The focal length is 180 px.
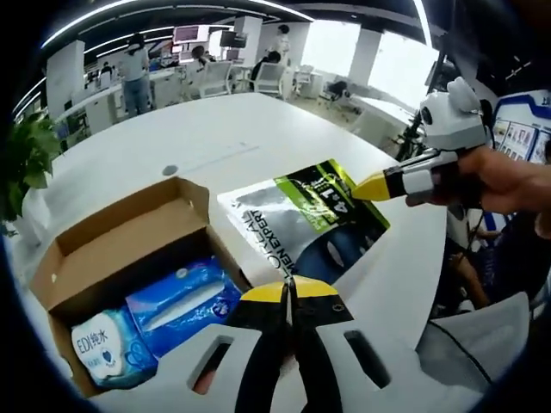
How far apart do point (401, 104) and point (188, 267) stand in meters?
5.075

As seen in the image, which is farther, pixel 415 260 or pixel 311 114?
pixel 311 114

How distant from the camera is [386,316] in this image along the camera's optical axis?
0.687ft

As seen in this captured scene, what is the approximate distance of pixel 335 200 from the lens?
195 millimetres

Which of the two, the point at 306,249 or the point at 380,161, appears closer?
the point at 306,249

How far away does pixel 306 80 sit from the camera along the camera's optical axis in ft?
12.853

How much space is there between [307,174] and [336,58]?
547.6cm

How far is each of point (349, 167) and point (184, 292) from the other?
487mm

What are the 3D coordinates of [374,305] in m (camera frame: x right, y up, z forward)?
(0.142, -0.162, 0.223)

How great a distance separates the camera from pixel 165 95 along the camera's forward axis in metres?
2.063

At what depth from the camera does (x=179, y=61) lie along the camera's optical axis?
6.618ft

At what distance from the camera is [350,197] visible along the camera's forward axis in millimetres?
205

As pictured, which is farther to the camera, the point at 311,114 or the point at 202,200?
the point at 311,114

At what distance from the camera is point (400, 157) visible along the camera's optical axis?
2.749 feet

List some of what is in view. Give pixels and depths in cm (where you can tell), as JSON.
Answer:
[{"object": "white desk", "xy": [215, 146], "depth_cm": 45.8}, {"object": "white wipes pack", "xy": [107, 349]}, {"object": "silver-green pouch", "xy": [301, 215], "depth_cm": 16.9}, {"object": "blue pack", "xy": [184, 297], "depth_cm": 14.8}]

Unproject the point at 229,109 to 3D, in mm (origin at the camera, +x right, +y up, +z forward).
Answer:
(-231, 391, 694)

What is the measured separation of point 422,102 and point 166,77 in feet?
10.251

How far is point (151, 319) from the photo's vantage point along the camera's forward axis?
0.120 m
